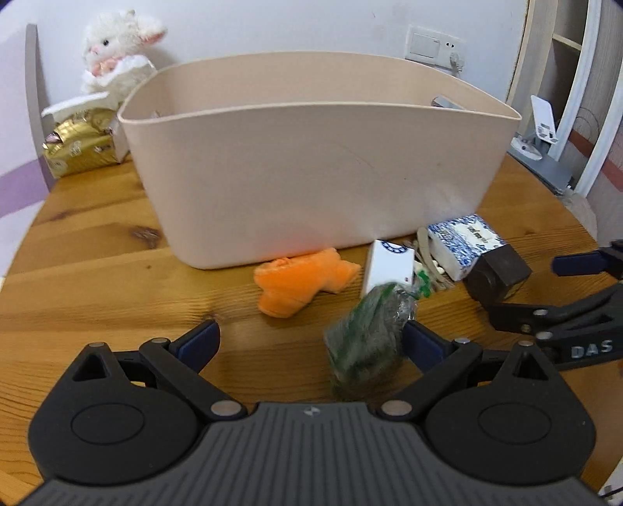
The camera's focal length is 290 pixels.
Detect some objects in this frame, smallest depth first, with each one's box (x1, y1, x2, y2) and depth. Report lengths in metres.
1. large beige plastic bin: [120, 52, 521, 269]; 0.126 m
2. green plastic packet: [324, 278, 430, 400]; 0.129 m
3. orange plush toy: [254, 248, 361, 318]; 0.165 m
4. small white box: [361, 240, 415, 297]; 0.191 m
5. beige cord: [404, 240, 445, 292]; 0.193 m
6. blue and white box: [428, 214, 506, 281]; 0.197 m
7. beige cord: [417, 227, 454, 289]; 0.208 m
8. white wall socket: [405, 26, 466, 69]; 0.484 m

